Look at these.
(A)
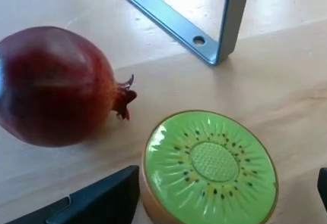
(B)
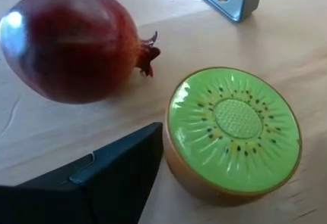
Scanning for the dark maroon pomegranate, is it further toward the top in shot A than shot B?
no
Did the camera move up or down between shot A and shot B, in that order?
down
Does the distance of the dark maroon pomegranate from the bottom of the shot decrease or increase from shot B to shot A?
decrease
